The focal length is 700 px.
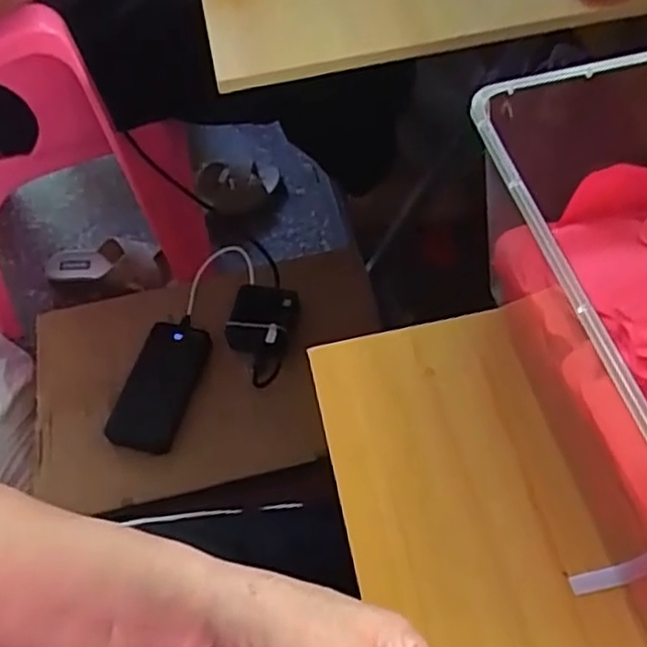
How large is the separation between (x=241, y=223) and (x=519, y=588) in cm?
93.8

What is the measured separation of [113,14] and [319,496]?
0.674m

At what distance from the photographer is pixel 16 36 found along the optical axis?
26.67 inches

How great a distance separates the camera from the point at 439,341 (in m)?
0.457

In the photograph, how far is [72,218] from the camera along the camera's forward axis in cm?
127.7

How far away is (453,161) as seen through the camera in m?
0.963

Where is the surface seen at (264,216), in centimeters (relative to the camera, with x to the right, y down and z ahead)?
(-10.1, -18.5, 122.2)

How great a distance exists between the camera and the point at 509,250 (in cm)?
45.8

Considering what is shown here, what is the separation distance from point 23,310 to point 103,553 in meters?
0.986

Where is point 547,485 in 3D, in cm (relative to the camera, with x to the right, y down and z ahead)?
(12.9, 9.3, 40.2)

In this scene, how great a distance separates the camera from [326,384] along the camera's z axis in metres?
0.466

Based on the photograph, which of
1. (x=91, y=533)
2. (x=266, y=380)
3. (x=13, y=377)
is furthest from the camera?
(x=13, y=377)

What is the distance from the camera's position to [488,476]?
1.385 ft

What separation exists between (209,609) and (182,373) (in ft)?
1.902

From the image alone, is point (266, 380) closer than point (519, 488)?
No

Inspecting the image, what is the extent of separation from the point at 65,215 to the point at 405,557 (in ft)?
3.466

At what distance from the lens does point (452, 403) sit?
17.44 inches

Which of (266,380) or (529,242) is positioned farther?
(266,380)

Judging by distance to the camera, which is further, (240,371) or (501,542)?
(240,371)

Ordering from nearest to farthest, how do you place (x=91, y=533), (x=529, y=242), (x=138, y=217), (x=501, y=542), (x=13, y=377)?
1. (x=91, y=533)
2. (x=501, y=542)
3. (x=529, y=242)
4. (x=13, y=377)
5. (x=138, y=217)

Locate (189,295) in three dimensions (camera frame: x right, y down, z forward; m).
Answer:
(-0.168, -0.035, 0.886)

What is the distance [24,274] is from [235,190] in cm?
37.5

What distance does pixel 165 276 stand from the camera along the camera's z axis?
1.064m
